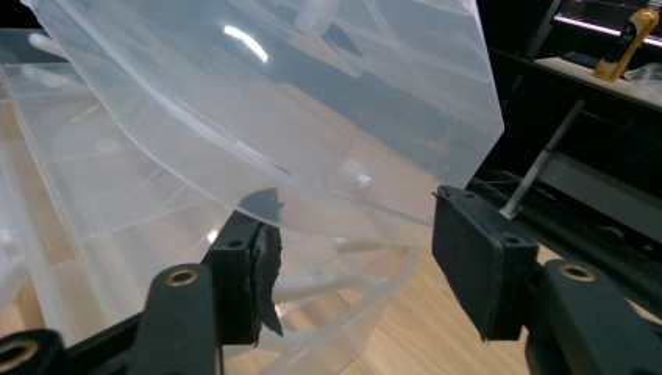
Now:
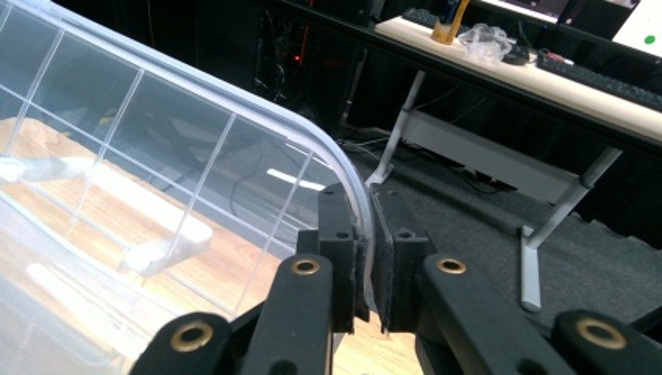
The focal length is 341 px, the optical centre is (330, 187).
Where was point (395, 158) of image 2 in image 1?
[525, 202]
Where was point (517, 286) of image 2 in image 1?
out of view
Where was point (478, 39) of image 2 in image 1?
[649, 77]
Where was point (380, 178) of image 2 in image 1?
[507, 216]
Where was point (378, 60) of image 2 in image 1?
[523, 103]
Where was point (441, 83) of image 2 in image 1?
[596, 128]
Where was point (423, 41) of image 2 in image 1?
[585, 76]
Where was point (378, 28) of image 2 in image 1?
[537, 62]
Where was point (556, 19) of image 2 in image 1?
out of view
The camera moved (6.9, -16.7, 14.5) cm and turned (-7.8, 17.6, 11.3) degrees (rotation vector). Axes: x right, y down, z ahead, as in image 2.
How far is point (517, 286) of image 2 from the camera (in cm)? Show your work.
Match in image 1: out of view, so can't triangulate
Depth ≈ 133.8 cm
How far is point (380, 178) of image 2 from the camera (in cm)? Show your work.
Match in image 1: (507, 216)
Lens distortion: small
Corrected for the turn = (507, 216) rotated by (7.8, -17.6, -11.3) degrees = (388, 147)
Parallax in y = 147 − 178 = -31 px
Pixels from centre = 147 − 187 = -40 px
Depth = (focal length × move down − pixels from centre × move ahead) ÷ parallax = (341 × (-16.7) − (-40) × 14.5) ÷ (-31) = (-5694.7 − (-580)) ÷ (-31) = -5114.7 ÷ (-31) = 165.0 cm
